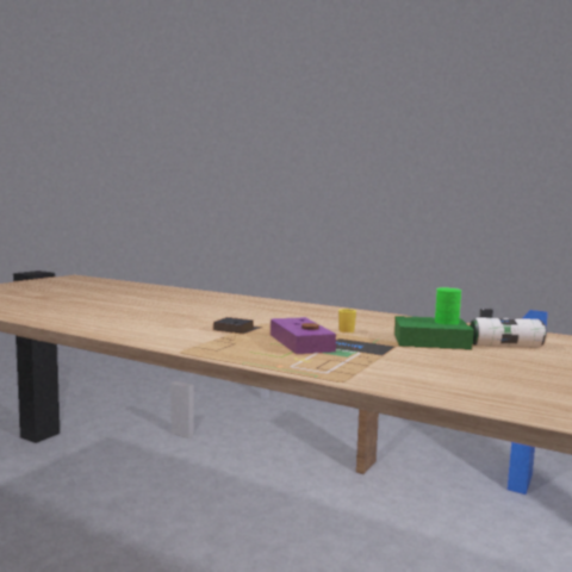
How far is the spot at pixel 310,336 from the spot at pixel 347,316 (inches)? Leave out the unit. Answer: 7.6
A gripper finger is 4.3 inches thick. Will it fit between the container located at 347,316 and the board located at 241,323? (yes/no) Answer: yes
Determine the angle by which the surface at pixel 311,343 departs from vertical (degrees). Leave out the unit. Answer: 0
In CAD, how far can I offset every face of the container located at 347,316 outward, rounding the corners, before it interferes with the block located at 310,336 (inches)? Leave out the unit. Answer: 3.0
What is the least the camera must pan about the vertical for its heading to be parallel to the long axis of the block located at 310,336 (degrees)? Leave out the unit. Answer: 19
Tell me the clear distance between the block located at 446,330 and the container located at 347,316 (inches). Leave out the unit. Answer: 3.1
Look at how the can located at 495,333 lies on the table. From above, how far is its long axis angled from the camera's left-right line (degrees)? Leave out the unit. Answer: 0
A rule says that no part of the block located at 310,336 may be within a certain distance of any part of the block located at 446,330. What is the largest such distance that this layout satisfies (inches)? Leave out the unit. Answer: 5.4
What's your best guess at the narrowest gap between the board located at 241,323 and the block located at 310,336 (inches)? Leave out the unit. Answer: 2.2
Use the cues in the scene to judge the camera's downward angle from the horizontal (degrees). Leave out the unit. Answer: 8
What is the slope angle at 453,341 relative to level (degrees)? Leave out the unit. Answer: 90
